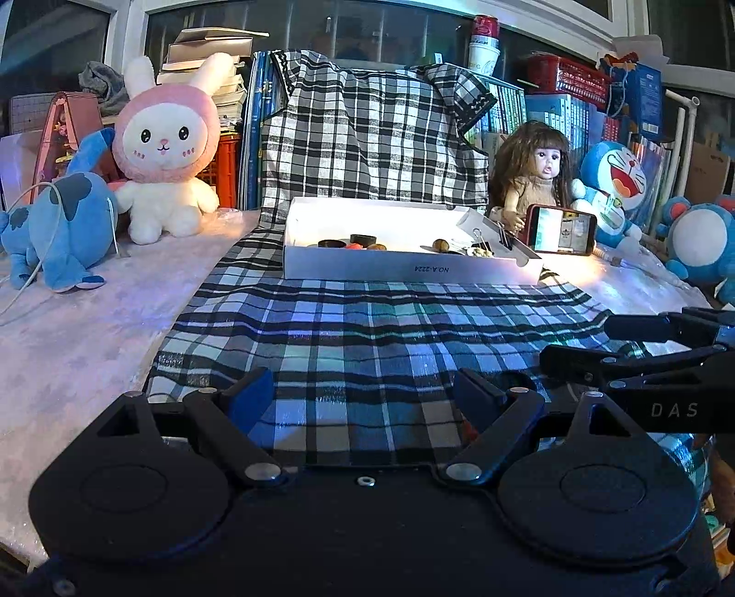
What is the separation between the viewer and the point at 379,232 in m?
0.491

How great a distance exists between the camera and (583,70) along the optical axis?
22.32 inches

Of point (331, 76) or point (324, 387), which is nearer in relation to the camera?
point (324, 387)

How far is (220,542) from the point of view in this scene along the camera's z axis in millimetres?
39

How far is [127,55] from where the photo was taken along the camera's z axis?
1.833 feet

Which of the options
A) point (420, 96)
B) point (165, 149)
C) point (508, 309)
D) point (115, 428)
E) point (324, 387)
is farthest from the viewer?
point (420, 96)

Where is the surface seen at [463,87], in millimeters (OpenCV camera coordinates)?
(170, -347, 503)

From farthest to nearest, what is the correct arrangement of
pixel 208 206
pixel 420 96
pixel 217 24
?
pixel 217 24
pixel 420 96
pixel 208 206

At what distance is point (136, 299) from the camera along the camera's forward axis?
0.922ft

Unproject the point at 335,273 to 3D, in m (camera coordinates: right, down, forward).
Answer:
(-0.030, -0.015, 0.342)

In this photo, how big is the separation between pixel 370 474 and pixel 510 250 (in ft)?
1.457

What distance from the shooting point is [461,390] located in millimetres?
126

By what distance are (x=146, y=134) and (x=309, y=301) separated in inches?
12.97

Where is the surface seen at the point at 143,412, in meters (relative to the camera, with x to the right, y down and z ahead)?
(-0.059, 0.033, 0.073)

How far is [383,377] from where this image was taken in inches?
8.85

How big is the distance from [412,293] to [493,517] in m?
0.290

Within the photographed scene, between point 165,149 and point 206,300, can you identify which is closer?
point 206,300

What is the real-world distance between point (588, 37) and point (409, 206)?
83.8cm

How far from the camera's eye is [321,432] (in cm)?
18.0

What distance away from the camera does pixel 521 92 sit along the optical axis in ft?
2.020

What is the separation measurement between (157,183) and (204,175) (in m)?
0.121

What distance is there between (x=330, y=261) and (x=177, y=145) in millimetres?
283

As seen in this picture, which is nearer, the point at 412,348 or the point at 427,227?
the point at 412,348
